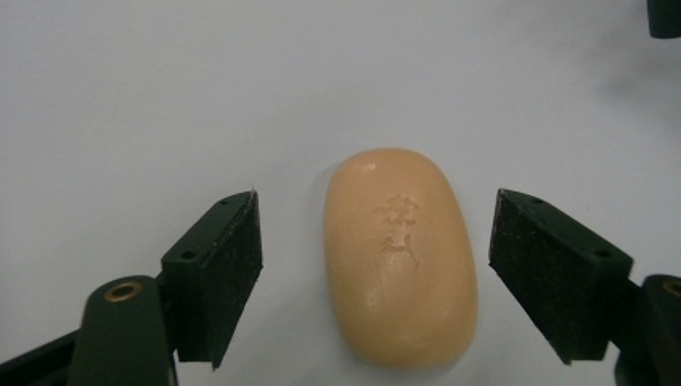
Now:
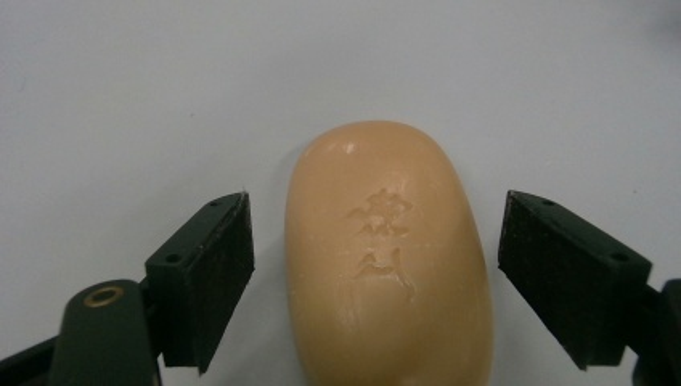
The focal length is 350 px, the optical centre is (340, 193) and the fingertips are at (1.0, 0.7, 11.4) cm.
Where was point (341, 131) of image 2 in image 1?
[365, 154]
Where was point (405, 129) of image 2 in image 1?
[413, 154]
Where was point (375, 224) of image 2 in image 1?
[392, 218]
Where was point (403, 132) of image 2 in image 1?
[412, 156]
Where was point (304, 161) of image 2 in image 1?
[338, 175]
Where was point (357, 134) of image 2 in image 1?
[377, 156]
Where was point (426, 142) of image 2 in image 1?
[429, 163]
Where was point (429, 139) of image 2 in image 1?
[431, 162]
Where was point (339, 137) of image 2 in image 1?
[364, 159]
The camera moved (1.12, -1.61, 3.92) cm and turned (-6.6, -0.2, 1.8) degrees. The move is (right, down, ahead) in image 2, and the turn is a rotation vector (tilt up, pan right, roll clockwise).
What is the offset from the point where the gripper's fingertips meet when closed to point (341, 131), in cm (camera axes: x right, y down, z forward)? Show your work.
Match in image 1: (365, 154)
Lens distortion: small
Corrected for the turn = (365, 154) rotated by (6.6, 0.2, -1.8) degrees = (365, 112)
Parallax in x = 365 − 341 = 24 px
Pixels from centre = 365 − 340 = 25 px
Depth = (focal length × move right − pixels from centre × move ahead) ÷ parallax = (350 × 1.12 − 25 × 3.92) ÷ 24 = (392 − 98) ÷ 24 = 294 ÷ 24 = 12.2 cm
Right of the camera = (x − centre x) × depth ÷ focal length = (341 − 340) × 12.2 ÷ 350 = 0.0 cm
Down from the camera = (y − centre y) × depth ÷ focal length = (131 − 193) × 12.2 ÷ 350 = -2.2 cm
Offset = (right, down, depth) − fingertips = (0.0, -2.2, 12.2) − (1.0, 0.7, 11.4) = (-1.0, -2.9, 0.8) cm
If I closed now, would that point be between the fingertips? no
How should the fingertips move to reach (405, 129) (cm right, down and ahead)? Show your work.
Match in image 1: (413, 154)
Lens distortion: small
Corrected for the turn = (413, 154) rotated by (6.6, 0.2, -1.8) degrees = (414, 110)
Parallax in y = 110 − 129 = -19 px
Pixels from centre = 110 − 193 = -83 px
Depth = (focal length × move down − pixels from centre × move ahead) ÷ parallax = (350 × (-1.61) − (-83) × 3.92) ÷ (-19) = (-563.5 − (-325.36)) ÷ (-19) = -238.14 ÷ (-19) = 12.5 cm
Right of the camera = (x − centre x) × depth ÷ focal length = (405 − 340) × 12.5 ÷ 350 = 2.3 cm
Down from the camera = (y − centre y) × depth ÷ focal length = (129 − 193) × 12.5 ÷ 350 = -2.3 cm
Offset = (right, down, depth) − fingertips = (2.3, -2.3, 12.5) − (1.0, 0.7, 11.4) = (1.3, -3.0, 1.1) cm
If I closed now, would that point be between the fingertips? no
